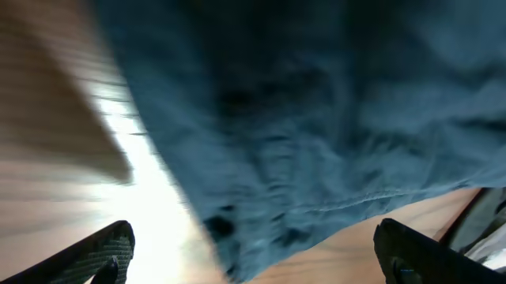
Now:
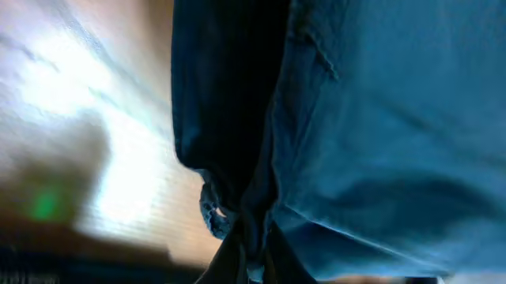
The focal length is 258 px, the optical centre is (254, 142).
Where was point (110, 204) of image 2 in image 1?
out of view
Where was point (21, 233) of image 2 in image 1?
out of view
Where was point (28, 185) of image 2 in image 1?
out of view
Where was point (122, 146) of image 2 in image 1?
out of view
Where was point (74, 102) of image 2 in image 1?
out of view
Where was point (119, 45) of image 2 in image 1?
out of view
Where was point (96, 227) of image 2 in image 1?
out of view
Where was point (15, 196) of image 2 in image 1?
out of view
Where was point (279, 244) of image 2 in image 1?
on the gripper
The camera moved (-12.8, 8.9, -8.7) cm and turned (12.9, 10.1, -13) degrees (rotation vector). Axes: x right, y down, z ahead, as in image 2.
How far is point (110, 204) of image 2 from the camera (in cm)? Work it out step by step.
In image 1: out of view, so can't triangulate
Depth ≈ 17.7 cm
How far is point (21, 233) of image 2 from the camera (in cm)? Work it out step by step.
In image 1: out of view, so can't triangulate
Depth ≈ 16.5 cm
